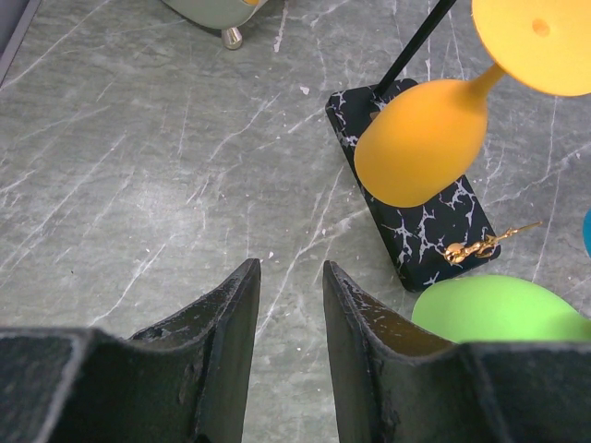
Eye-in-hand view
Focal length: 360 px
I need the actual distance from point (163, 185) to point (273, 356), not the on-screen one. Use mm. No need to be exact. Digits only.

213

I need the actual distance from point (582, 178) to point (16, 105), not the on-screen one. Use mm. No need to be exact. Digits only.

746

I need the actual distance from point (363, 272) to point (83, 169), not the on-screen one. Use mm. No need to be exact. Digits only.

319

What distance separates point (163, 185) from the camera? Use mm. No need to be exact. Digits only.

386

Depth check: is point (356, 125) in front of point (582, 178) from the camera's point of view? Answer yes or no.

Yes.

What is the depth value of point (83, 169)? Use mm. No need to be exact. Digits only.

371

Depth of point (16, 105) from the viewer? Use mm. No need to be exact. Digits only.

373

